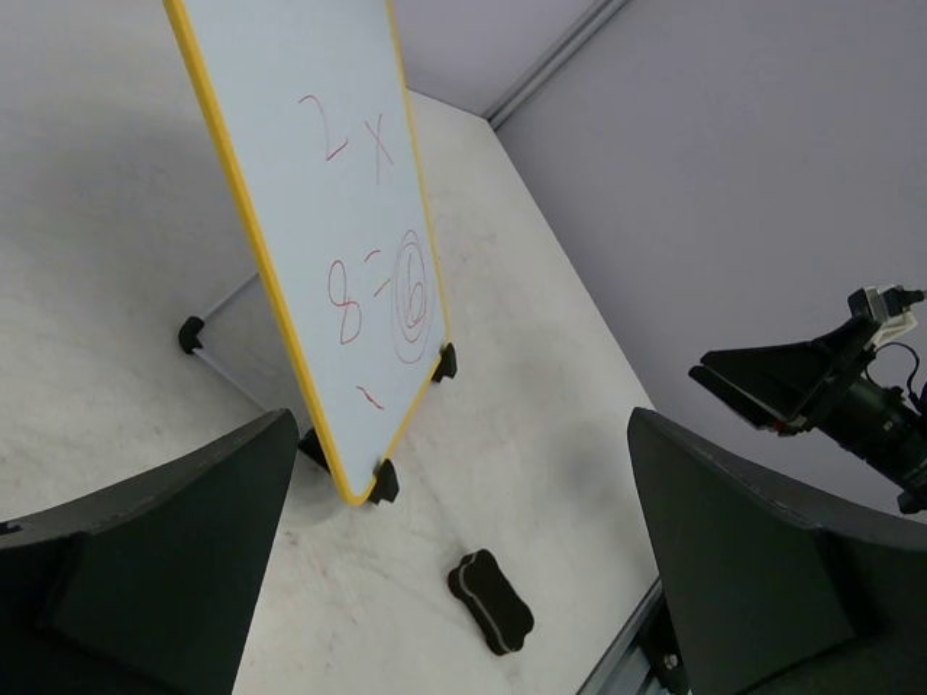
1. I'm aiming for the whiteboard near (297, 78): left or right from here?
left
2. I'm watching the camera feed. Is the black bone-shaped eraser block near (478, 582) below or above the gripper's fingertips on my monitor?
below
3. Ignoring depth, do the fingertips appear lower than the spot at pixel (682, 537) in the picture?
no
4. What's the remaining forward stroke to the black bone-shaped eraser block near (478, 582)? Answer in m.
0.051 m
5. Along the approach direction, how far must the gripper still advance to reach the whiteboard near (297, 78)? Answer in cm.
20.1 cm
